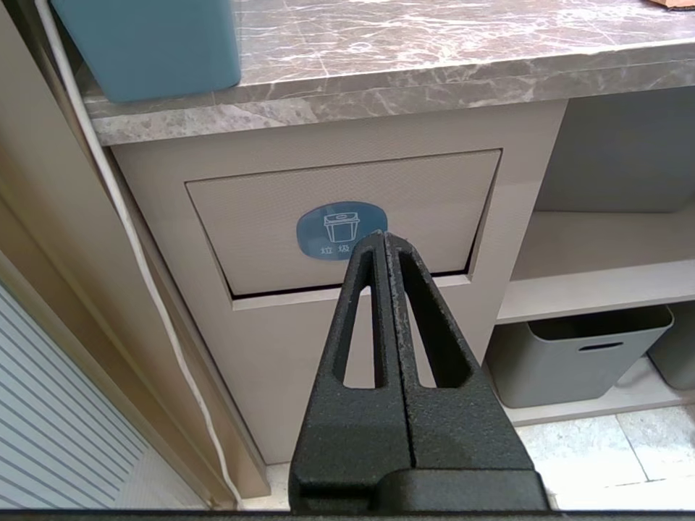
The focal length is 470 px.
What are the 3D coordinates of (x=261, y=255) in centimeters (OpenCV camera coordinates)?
(-9.8, -0.6, 53.7)

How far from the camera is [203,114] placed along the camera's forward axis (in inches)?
13.64

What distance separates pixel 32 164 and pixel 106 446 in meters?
0.326

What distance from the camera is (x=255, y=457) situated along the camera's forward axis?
904 millimetres

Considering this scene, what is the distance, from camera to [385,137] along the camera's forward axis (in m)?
0.424

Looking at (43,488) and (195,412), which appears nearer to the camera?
(43,488)

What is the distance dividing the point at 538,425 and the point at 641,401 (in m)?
0.230

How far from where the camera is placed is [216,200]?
45.7cm

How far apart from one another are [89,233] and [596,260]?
0.726 m

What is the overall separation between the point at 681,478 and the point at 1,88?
1.240 meters

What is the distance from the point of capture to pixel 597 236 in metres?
0.802

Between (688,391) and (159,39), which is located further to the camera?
(688,391)

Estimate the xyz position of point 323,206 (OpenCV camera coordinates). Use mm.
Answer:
(-24, -56, 485)

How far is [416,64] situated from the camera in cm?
34.5

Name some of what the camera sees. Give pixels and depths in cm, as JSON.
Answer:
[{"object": "built-in trash bin", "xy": [343, 210], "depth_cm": 49.4}]

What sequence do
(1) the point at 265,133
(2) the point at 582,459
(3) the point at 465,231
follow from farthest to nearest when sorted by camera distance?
(2) the point at 582,459, (3) the point at 465,231, (1) the point at 265,133

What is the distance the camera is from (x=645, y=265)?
0.759m

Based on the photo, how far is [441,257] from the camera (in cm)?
58.5
